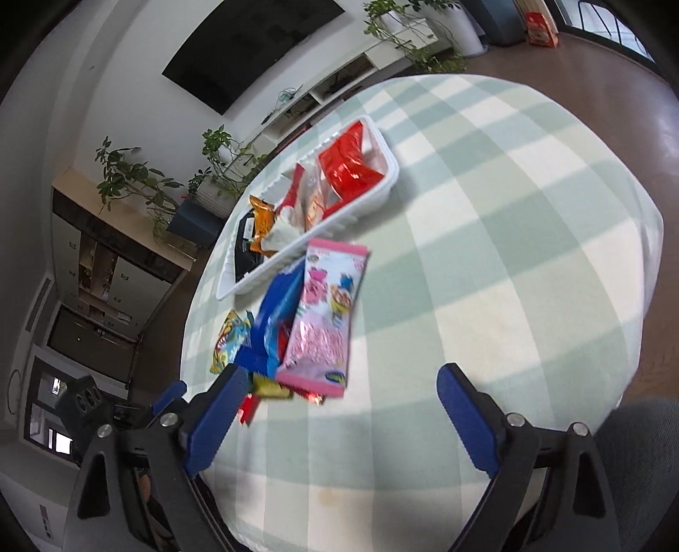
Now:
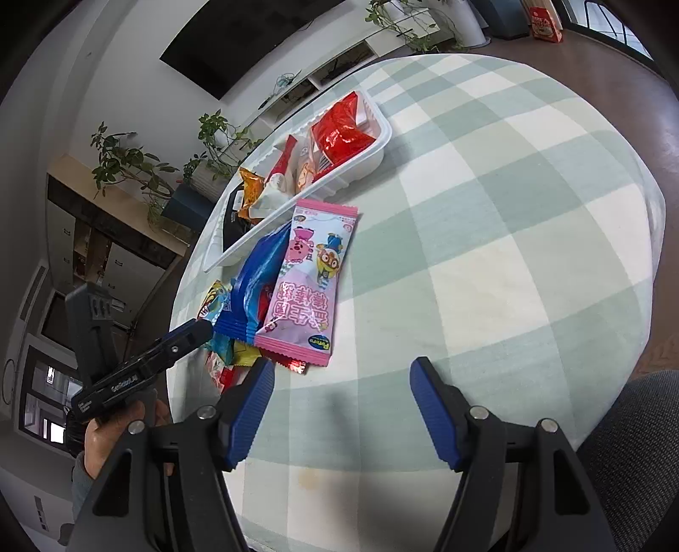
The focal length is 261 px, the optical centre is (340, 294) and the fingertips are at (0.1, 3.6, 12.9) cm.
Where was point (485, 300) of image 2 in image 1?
[485, 342]
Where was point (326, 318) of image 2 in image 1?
[340, 355]
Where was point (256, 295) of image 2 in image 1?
[275, 333]
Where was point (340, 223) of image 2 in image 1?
[351, 263]
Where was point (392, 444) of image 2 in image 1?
[404, 467]
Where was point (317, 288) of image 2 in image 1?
[332, 327]
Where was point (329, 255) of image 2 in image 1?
[342, 296]
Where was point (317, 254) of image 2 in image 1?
[331, 295]
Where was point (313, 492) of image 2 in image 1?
[332, 509]
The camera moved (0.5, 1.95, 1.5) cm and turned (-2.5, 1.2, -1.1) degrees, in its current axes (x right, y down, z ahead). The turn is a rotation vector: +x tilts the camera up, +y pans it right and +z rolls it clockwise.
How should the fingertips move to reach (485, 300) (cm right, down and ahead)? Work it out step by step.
Same point in image 1: (485, 342)
Lens distortion: too large to triangulate
Estimated depth ≈ 11.6 cm
Right of the camera ≈ 7.2 cm
Down from the camera ≈ 0.3 cm
Offset = (right, down, depth) − fingertips = (7.2, 0.3, 11.6) − (0.1, 3.6, 12.9) = (7.1, -3.3, -1.3) cm
Between the fingers? no
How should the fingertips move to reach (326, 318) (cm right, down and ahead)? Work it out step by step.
Same point in image 1: (340, 355)
Lens distortion: small
With the camera's turn undone = (340, 355) rotated by (2.5, -1.2, 1.1) degrees = (334, 343)
Shift in y = 343 − 318 = 25 px
Pixels from centre = 343 − 294 = 49 px
Depth = (focal length × move down − pixels from centre × move ahead) / shift = (261 × 1.95 − 49 × 1.5) / 25 = (508.95 − 73.5) / 25 = 435.45 / 25 = 17.4 cm
Right of the camera = (x − centre x) × depth / focal length = (326 − 340) × 17.4 / 261 = -0.9 cm
Down from the camera = (y − centre y) × depth / focal length = (318 − 294) × 17.4 / 261 = 1.6 cm
Offset = (right, down, depth) − fingertips = (-0.9, 1.6, 17.4) − (0.1, 3.6, 12.9) = (-1.0, -2.0, 4.5) cm
Between the fingers? no
